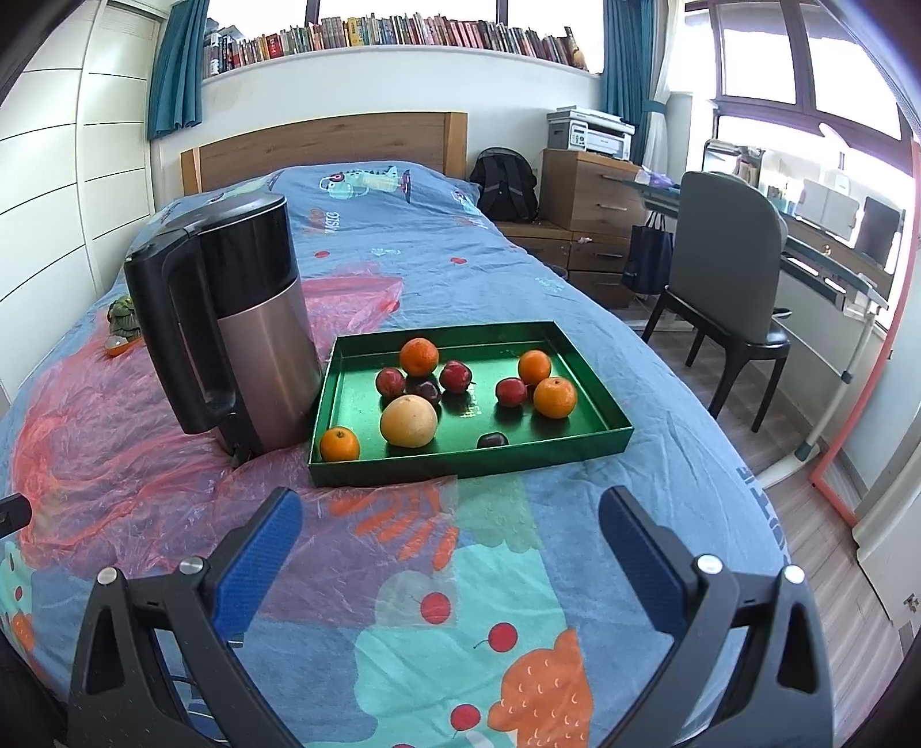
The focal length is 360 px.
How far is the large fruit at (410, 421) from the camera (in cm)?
32.8
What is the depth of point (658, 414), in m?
0.345
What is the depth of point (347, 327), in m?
0.467
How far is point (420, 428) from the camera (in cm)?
31.2
